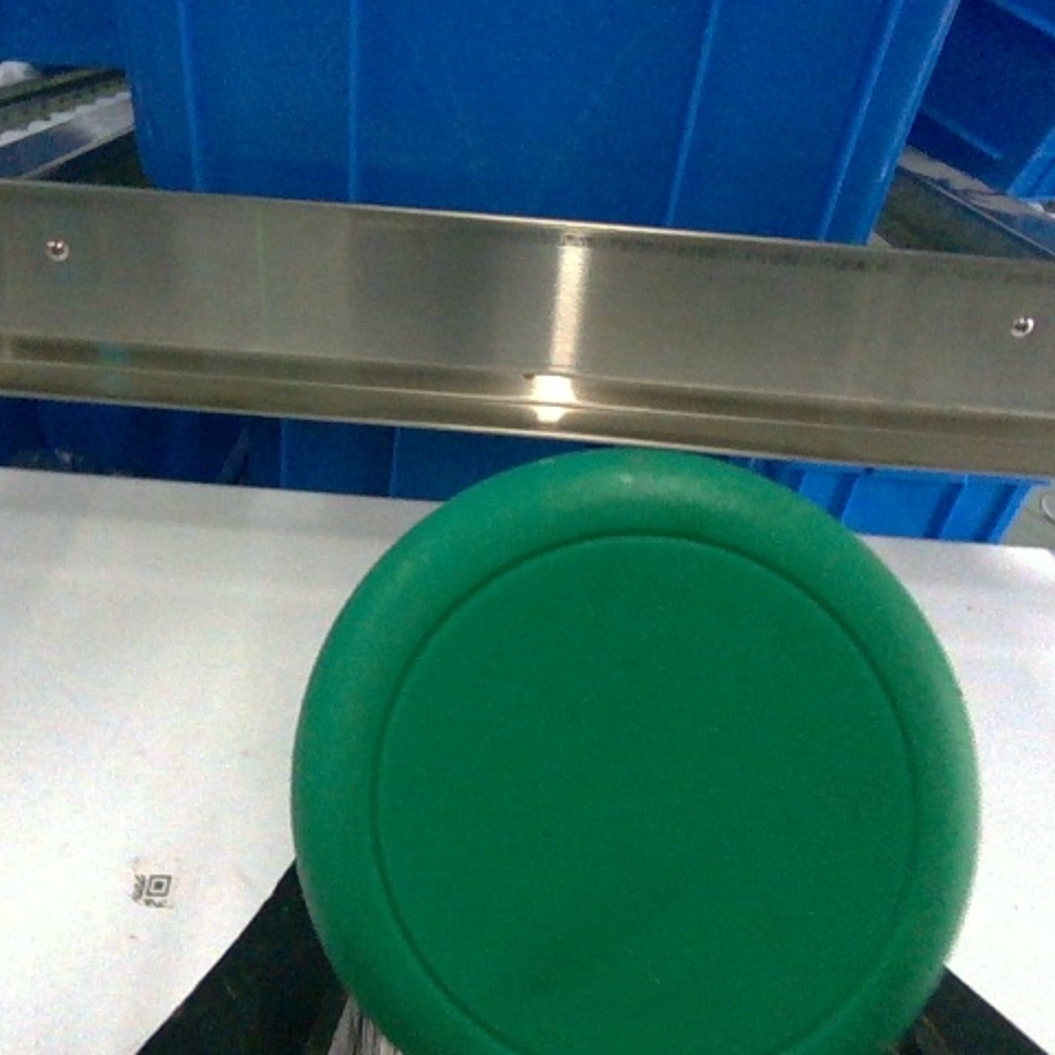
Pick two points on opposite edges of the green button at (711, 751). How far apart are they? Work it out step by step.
Real size ~ 5.1 cm
Edge pixels: (293, 751), (974, 751)
Apparent size = 974 - 293 = 681 px
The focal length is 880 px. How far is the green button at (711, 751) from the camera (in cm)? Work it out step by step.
Distance from the camera = focal length * real size / apparent size = 880 * 5.1 / 681 = 6.6 cm
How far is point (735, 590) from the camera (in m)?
0.062
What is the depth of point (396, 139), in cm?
35.4
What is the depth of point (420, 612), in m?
0.063
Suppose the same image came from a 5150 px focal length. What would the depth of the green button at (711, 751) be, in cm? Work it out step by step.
Distance from the camera = focal length * real size / apparent size = 5150 * 5.1 / 681 = 38.6 cm
